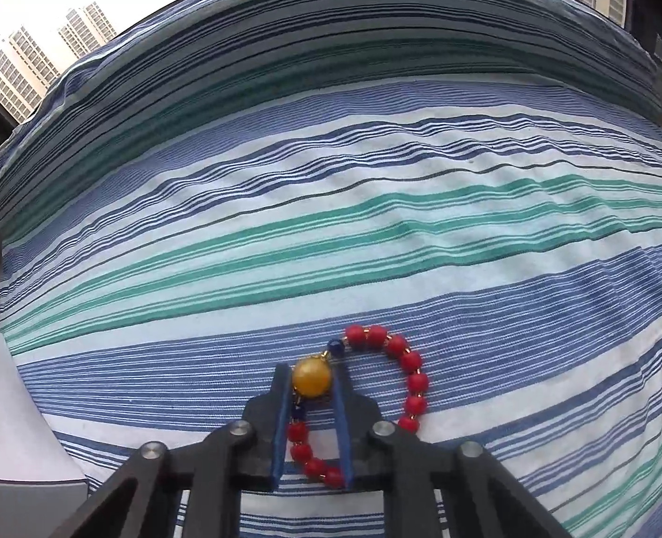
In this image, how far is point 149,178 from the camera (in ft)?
0.704

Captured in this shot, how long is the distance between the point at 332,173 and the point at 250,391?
13.1 cm

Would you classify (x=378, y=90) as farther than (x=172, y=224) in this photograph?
Yes

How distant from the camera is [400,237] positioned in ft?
0.475

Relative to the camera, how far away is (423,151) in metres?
0.169

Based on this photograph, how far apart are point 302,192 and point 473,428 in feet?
0.505

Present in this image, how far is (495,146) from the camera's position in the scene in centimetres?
16.4

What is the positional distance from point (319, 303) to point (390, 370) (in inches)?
1.78

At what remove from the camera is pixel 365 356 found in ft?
0.404

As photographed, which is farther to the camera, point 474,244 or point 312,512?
point 474,244

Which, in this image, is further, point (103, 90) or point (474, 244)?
point (103, 90)

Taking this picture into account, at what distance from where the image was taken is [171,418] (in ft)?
0.394

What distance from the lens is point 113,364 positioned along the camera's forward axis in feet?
0.459

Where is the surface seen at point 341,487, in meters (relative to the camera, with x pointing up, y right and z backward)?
(-0.090, 0.006, -0.095)

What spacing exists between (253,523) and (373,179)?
19.4 cm

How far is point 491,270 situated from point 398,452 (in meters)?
0.101

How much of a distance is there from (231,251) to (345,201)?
7.1 cm

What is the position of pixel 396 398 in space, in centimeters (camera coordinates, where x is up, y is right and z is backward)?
(-5.4, 2.9, -11.2)

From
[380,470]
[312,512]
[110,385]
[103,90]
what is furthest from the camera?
[103,90]

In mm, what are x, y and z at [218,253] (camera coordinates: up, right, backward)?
(10, -65, -160)

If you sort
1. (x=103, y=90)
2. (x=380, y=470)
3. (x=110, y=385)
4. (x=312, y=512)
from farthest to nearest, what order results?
(x=103, y=90)
(x=110, y=385)
(x=312, y=512)
(x=380, y=470)

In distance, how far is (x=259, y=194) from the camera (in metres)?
0.175

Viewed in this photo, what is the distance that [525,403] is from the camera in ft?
0.323
